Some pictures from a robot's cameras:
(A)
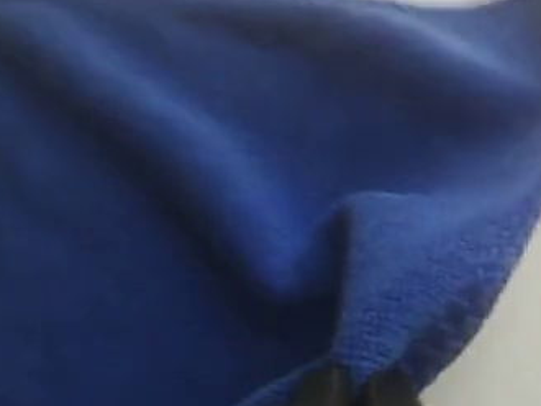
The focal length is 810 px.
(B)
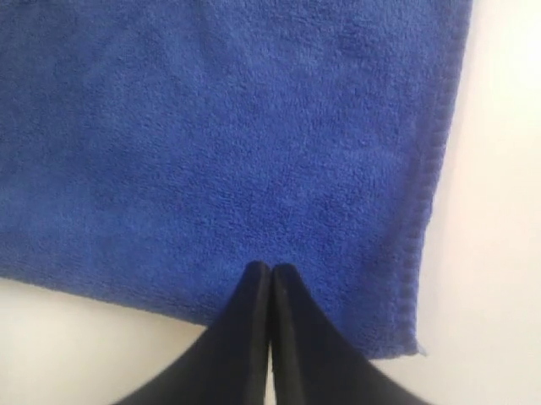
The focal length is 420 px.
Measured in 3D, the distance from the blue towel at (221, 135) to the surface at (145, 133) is 3.0 cm.
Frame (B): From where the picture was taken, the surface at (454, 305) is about 14.8 cm away.
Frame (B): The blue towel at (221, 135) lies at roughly 15.6 cm from the camera.
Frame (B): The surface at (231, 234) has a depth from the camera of 15.1 cm.
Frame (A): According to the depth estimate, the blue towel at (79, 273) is 20.6 cm from the camera.
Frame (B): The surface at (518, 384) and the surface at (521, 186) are 6.8 cm apart.
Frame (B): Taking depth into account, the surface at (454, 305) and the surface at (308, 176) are 6.9 cm apart.
